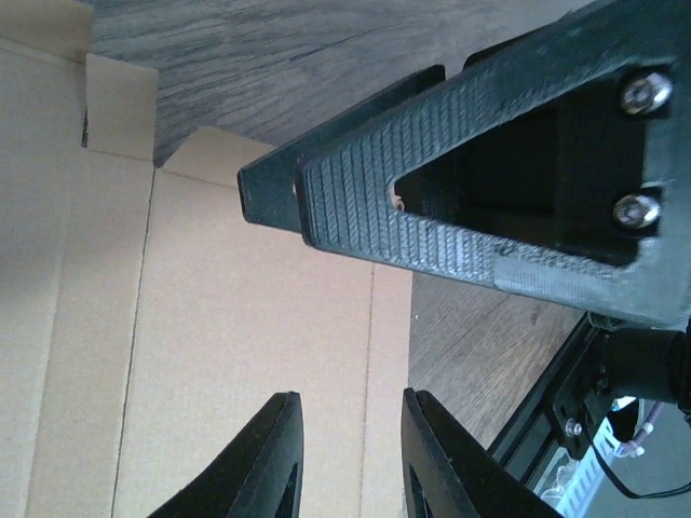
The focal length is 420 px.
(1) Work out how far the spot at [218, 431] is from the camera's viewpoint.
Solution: 20.6 centimetres
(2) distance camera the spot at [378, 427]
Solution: 25.9 centimetres
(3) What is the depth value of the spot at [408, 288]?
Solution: 28.2 centimetres
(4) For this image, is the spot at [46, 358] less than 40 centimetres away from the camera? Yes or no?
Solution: yes
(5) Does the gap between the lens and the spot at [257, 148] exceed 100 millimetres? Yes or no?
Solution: yes
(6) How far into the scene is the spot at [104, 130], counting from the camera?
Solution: 18.8 centimetres
